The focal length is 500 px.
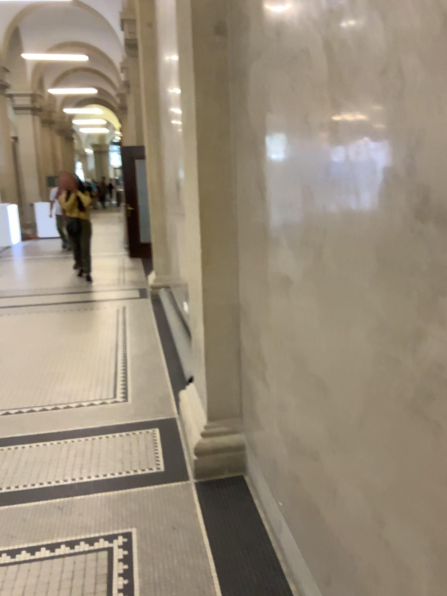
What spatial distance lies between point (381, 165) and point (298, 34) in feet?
2.12

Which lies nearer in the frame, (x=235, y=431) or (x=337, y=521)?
(x=337, y=521)

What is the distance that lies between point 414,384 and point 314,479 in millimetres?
749

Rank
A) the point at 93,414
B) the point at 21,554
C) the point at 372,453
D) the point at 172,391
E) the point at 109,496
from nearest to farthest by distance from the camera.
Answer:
the point at 372,453
the point at 21,554
the point at 109,496
the point at 93,414
the point at 172,391

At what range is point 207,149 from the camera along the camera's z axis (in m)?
2.34

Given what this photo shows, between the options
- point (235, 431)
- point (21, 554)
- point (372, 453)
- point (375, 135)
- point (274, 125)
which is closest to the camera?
point (375, 135)

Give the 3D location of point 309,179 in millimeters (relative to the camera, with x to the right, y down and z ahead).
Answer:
(244, -336, 1435)

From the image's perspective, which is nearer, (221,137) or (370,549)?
(370,549)

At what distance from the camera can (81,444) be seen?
2.95m

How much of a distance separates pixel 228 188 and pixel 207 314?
24.5 inches

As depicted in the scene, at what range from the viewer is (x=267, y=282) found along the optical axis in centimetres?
192

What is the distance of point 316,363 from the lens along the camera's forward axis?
1487mm

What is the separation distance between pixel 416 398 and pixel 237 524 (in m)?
1.55

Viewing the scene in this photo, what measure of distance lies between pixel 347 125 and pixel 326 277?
399mm

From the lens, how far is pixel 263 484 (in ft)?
7.29

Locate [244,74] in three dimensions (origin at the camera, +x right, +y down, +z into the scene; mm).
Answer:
(83, -918, 2072)

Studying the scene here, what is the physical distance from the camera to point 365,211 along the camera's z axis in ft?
3.66

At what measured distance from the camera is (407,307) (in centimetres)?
97

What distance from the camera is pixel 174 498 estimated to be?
242 centimetres

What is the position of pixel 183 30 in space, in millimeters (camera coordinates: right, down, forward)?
(-181, -1186, 2230)

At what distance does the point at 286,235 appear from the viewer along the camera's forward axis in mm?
1667

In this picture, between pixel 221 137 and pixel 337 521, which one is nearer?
pixel 337 521

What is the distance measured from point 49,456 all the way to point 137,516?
81cm
